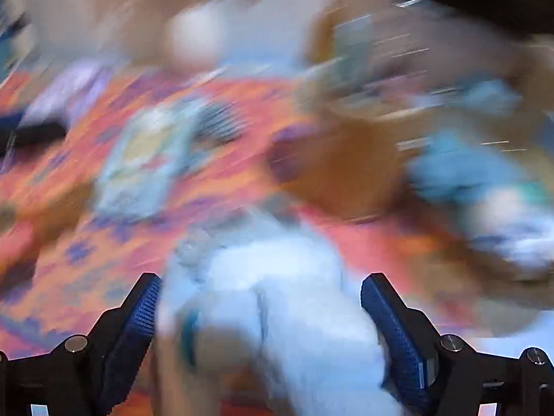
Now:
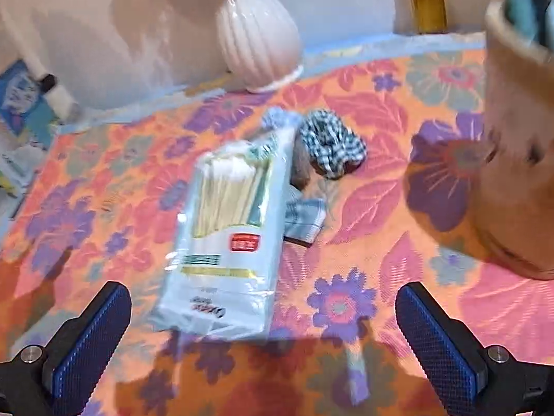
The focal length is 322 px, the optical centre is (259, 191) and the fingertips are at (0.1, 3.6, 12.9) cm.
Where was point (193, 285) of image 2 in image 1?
[115, 188]
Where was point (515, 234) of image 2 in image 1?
[321, 185]
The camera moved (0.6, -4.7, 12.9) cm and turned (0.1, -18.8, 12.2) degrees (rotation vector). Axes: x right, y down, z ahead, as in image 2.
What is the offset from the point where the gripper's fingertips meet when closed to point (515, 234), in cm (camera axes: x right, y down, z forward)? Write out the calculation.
Same point in image 1: (321, 185)
Lens distortion: too large to triangulate
Depth by eye ≈ 12.0 cm
Right of the camera ≈ 12.5 cm
Down from the camera ≈ 2.1 cm
From the fingertips = (right, down, depth) − fingertips = (12.5, 2.1, 12.0) − (0.1, 3.6, 12.9) = (12.4, -1.5, -0.9) cm
Between the fingers? no
